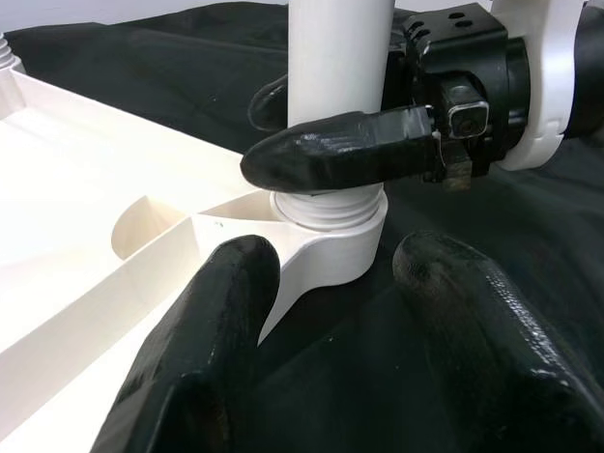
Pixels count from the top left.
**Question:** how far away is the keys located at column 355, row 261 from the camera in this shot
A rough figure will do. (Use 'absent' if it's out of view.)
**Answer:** absent

**Question:** Where in the image can you see a socket? (Use 'absent' if it's out of view.)
**Answer:** column 330, row 235

**Question:** Which one is closer up, the spot at pixel column 357, row 237 or the spot at pixel column 39, row 114?
**Answer:** That's the spot at pixel column 357, row 237.

